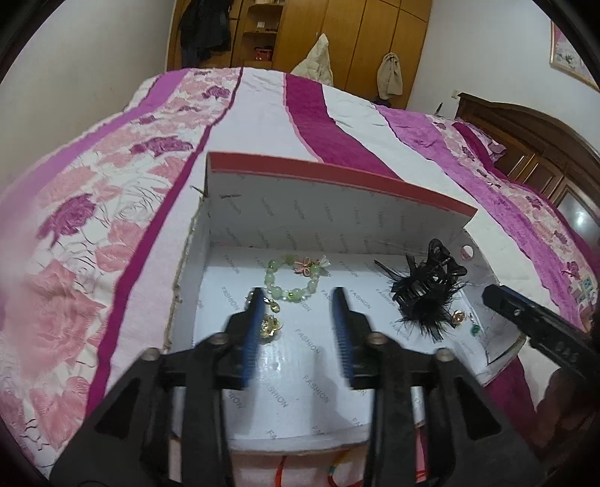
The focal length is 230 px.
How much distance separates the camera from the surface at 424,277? 17 centimetres
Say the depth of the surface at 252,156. 15 centimetres
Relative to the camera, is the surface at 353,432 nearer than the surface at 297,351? yes
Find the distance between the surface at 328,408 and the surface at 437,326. 13 centimetres
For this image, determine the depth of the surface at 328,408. 11 centimetres
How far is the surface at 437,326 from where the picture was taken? 17 centimetres
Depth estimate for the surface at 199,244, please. 15 centimetres
